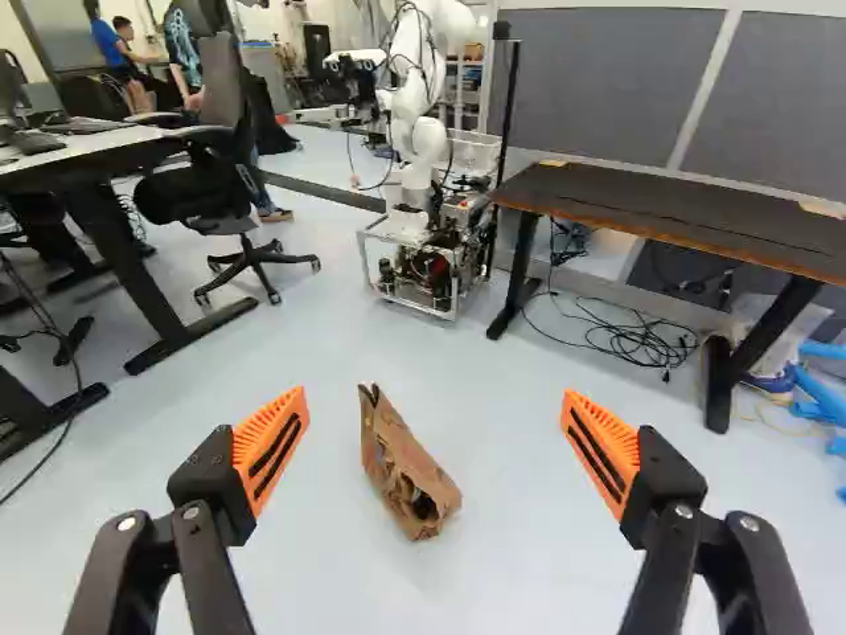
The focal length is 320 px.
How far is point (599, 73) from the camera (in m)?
1.248
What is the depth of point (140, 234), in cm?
223.8
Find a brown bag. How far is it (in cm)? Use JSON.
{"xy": [407, 468], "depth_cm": 71.6}
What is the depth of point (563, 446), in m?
1.072
